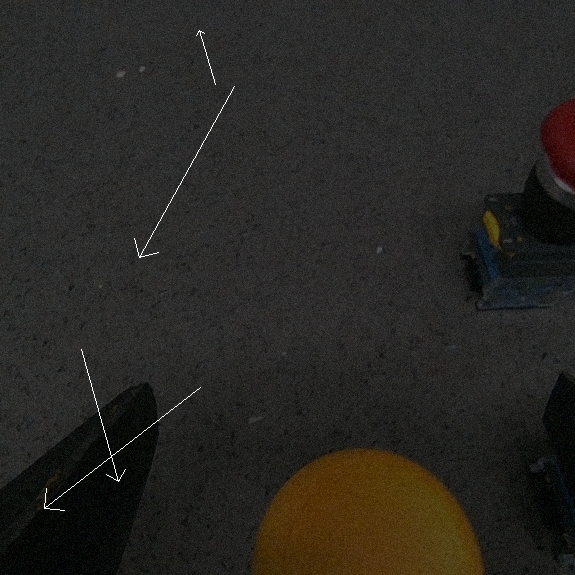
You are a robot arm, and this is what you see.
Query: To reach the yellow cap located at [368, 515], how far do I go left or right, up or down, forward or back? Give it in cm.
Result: Approximately 0.2 cm to the right, 0.1 cm down and 2.8 cm back.
